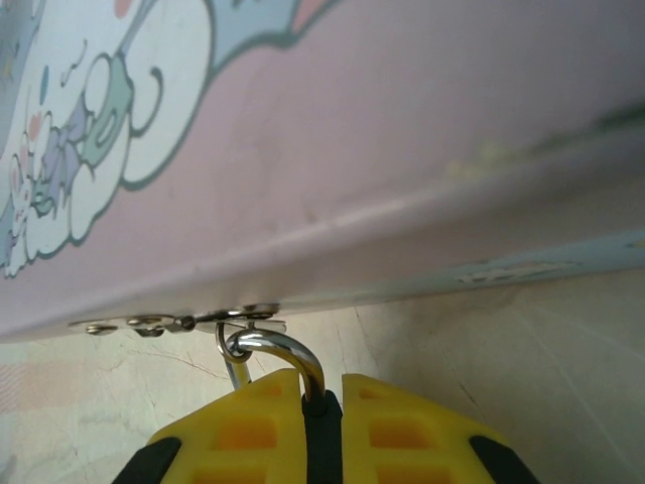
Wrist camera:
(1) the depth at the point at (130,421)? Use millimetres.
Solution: 199 millimeters
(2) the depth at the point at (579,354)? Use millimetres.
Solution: 74 millimeters
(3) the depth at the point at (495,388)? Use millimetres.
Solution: 83 millimeters
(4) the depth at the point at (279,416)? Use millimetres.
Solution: 71 millimeters
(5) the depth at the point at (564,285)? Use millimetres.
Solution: 77 millimeters
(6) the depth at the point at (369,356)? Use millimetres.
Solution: 106 millimeters
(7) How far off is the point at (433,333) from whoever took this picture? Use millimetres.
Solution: 94 millimeters
